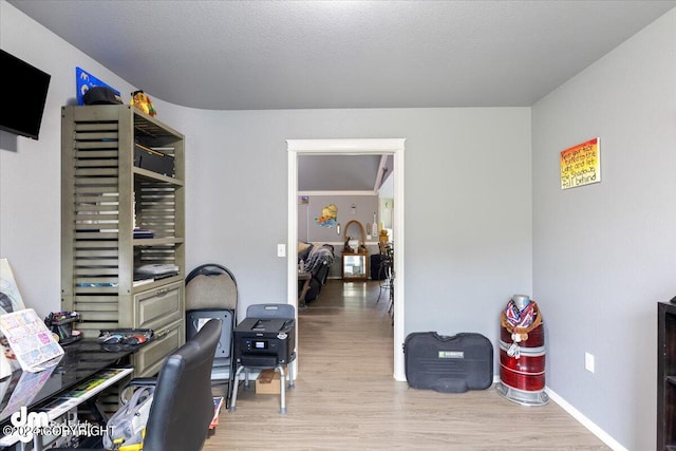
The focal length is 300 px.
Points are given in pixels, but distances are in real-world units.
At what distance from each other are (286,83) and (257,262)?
1535 millimetres

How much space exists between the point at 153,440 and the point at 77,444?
116 cm

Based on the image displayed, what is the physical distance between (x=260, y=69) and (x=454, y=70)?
1322 millimetres

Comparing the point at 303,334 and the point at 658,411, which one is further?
the point at 303,334

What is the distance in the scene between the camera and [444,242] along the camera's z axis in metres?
2.72

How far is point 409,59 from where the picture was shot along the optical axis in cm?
191

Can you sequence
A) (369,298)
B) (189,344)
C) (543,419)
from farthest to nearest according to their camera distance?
1. (369,298)
2. (543,419)
3. (189,344)

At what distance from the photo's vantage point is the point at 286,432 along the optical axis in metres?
2.01

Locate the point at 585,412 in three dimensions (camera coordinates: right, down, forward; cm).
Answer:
(172, 130, 207)

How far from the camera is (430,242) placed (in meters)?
2.72

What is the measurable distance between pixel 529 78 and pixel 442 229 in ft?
4.31

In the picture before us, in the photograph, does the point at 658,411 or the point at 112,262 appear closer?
the point at 658,411

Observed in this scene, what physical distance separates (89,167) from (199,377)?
1.48m

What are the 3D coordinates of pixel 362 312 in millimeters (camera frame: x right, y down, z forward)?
(409, 1427, 4922)

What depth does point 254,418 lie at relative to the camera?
217 centimetres

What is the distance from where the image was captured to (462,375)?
2516 mm

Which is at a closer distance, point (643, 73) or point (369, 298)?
point (643, 73)

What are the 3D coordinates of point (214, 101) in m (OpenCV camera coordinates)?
(-1.05, -1.06, 2.56)

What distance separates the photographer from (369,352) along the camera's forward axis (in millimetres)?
3307

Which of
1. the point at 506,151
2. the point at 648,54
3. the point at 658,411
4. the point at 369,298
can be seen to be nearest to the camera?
the point at 658,411

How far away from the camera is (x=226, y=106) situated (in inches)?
104

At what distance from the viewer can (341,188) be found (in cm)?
868

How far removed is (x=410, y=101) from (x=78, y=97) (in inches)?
91.9
